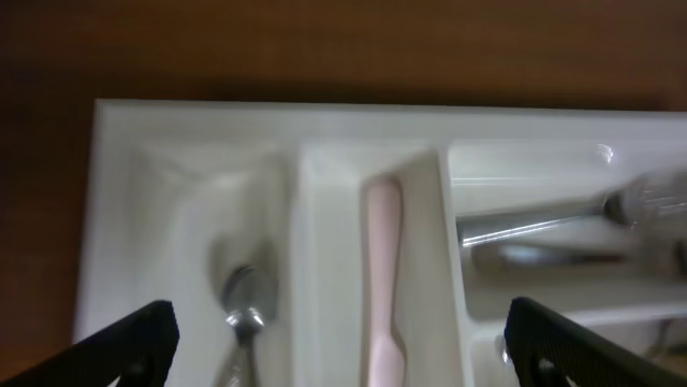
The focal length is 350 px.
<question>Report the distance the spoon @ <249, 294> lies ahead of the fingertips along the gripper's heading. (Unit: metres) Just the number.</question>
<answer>0.072</answer>
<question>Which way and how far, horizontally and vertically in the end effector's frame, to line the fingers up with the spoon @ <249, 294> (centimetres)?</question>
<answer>4.9 to the left / 5.7 down</answer>
